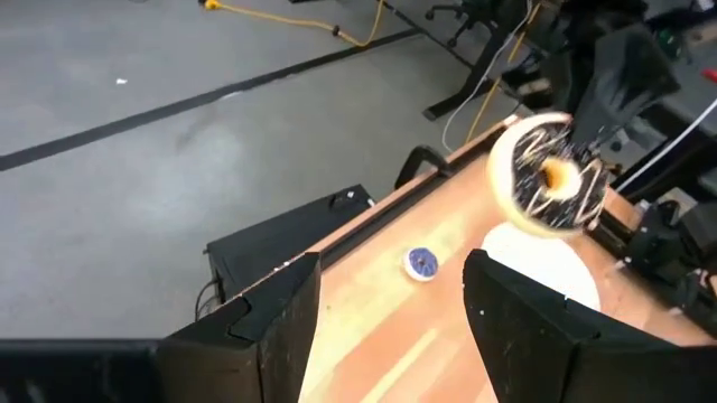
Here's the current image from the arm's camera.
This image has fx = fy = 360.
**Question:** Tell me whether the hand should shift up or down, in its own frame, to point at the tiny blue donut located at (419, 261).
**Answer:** down

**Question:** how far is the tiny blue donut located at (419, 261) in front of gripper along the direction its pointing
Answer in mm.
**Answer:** 363 mm

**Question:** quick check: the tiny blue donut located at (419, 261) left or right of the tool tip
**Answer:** right

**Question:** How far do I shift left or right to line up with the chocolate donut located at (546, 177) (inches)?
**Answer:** right 4.6 in

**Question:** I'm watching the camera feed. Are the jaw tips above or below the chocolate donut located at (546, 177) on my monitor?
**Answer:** below

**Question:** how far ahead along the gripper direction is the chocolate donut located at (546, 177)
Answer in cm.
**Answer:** 14.6 cm

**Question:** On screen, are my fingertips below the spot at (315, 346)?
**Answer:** no

